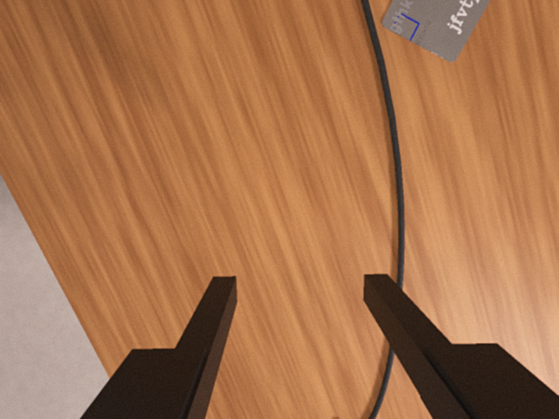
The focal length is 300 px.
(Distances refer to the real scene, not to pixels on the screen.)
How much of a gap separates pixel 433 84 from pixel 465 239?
0.11 m

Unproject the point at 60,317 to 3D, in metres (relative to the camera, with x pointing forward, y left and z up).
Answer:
(1.133, 0.821, -0.405)

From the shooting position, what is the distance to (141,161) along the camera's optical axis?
21.9cm

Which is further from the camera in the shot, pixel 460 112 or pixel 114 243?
pixel 114 243

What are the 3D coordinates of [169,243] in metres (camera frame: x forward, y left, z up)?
(0.230, 0.084, -0.026)

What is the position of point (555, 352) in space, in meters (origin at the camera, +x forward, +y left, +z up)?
(0.233, -0.213, -0.110)

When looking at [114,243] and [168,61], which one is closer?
[168,61]

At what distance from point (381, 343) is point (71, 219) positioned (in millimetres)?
259

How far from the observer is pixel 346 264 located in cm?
22.7

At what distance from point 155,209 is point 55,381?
142.2 cm

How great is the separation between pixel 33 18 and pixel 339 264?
0.887 ft

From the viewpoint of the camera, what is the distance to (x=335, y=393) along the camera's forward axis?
0.25 m

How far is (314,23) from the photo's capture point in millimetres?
195

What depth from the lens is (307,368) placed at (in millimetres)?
246

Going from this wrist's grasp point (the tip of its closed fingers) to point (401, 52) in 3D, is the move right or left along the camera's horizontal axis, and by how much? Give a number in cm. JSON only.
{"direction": "right", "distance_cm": 6.9}

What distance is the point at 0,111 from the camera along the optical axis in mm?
216

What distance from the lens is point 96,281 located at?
0.24m

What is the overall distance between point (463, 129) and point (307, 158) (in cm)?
10.6

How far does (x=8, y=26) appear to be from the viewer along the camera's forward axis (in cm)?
20.4

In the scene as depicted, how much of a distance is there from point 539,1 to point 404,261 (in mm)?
184

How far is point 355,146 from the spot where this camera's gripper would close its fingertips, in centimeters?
11.2

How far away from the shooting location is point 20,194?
0.23 meters

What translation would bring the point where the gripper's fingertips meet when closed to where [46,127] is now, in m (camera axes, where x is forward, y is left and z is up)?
(0.070, 0.177, 0.097)
